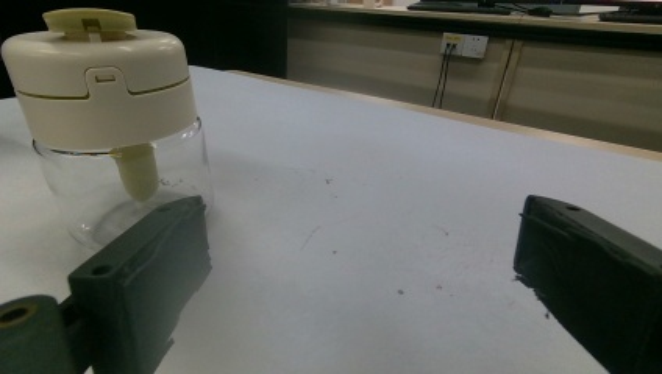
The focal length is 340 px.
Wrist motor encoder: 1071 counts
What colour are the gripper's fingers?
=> Dark green to black
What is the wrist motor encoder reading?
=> 1071 counts
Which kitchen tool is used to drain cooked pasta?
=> A colander
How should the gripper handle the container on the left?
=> Grip it gently and keep it upright, since its clear body could crack if squeezed or dropped.
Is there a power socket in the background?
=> Yes, there is a socket with cables plugged in on the panel at the back.
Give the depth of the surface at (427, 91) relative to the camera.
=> 1505mm
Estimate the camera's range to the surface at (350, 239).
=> 220mm
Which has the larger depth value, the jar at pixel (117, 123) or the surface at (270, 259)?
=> the surface at (270, 259)
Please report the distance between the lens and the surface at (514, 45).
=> 1283mm
